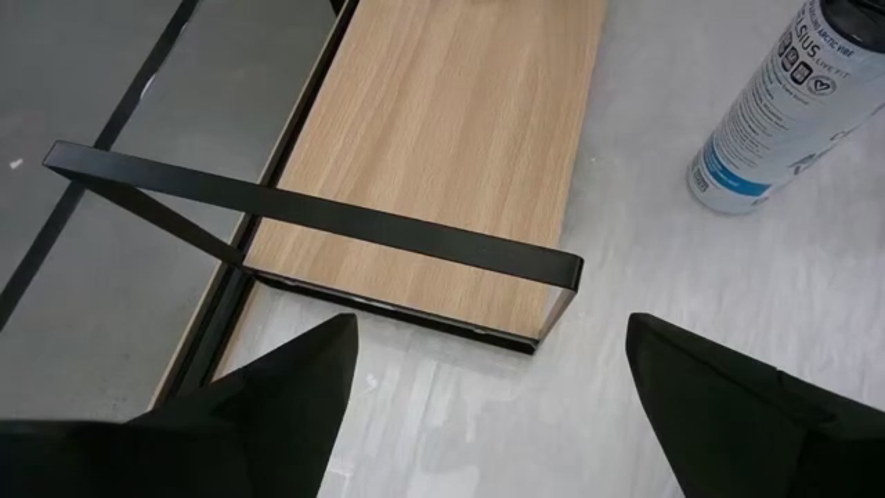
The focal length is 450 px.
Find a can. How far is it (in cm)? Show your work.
Pixel: (812, 94)
Opposite edges: (755, 74), (844, 138)
Size in pixels = sqrt((844 - 755)^2 + (138 - 74)^2) = 110 px
Actual size ≈ 5.3 cm
Depth = focal length * actual size / size in pixels = 450 * 5.3 / 110 = 21.7 cm
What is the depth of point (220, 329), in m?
0.315
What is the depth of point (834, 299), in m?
0.290
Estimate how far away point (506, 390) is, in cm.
29.1
